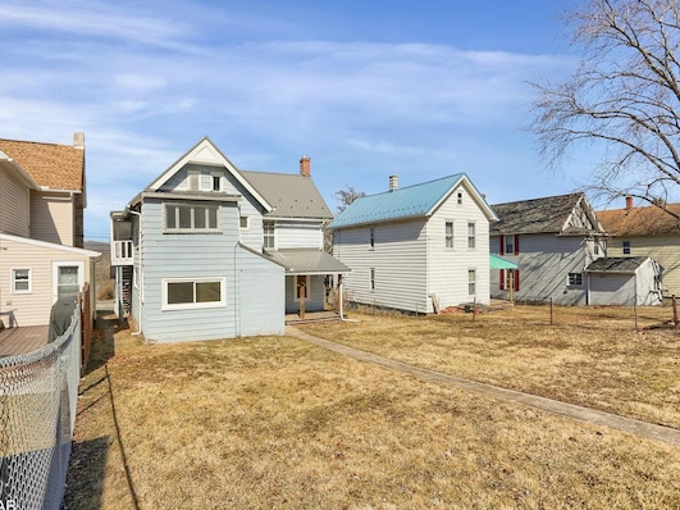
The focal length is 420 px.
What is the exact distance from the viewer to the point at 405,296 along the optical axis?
26663 mm

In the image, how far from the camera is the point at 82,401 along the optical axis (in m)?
9.70

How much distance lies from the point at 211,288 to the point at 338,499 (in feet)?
42.5

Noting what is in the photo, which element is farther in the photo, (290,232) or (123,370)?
(290,232)

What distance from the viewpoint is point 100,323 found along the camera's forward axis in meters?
22.4

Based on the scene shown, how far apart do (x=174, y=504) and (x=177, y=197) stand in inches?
504

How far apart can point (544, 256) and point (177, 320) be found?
88.9ft

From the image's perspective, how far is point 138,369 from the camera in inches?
489

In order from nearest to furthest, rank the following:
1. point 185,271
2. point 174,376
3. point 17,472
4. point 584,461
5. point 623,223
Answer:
1. point 17,472
2. point 584,461
3. point 174,376
4. point 185,271
5. point 623,223

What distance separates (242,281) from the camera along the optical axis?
58.9 feet

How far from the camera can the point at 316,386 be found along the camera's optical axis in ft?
36.4

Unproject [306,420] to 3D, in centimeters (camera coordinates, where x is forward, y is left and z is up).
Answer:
(865, 69, -342)

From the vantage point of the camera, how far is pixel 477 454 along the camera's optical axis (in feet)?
23.7

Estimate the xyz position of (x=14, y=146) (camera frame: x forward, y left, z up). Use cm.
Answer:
(2243, 1789, 595)

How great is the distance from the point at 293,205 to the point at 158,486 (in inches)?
871

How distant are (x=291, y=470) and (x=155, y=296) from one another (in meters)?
11.6

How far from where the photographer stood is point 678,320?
1981cm

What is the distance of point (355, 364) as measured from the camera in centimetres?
1347

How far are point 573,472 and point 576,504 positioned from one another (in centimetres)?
94

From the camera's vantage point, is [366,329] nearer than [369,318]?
Yes

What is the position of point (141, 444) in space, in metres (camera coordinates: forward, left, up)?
(7.45, 3.59, -3.42)

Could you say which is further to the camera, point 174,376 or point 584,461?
point 174,376

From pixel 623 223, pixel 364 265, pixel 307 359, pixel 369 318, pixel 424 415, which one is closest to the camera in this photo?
pixel 424 415
